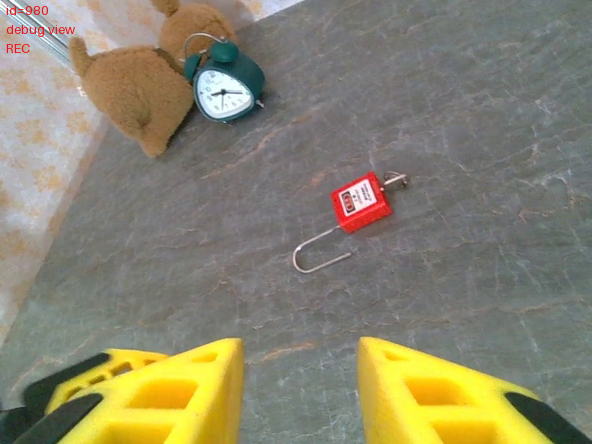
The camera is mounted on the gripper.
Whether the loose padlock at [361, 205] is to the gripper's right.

Yes.

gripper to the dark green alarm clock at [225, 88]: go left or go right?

Left.

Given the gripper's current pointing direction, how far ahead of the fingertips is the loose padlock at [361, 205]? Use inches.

8.7 inches.

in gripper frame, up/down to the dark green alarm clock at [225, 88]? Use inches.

0.8 inches up.

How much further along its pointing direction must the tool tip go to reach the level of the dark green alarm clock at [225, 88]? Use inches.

16.8 inches.

